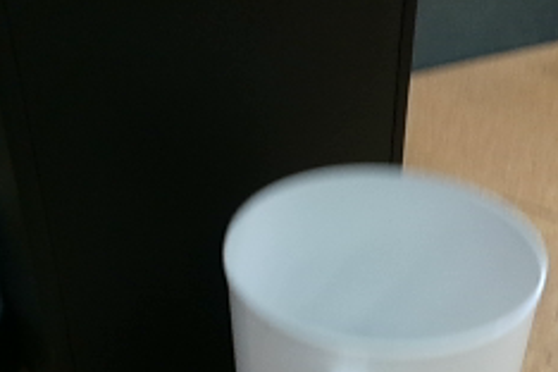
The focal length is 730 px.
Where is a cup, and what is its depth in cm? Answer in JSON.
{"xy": [382, 311], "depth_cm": 20.7}
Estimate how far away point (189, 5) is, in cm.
17.7
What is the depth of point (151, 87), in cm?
18.2
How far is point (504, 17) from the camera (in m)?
0.675
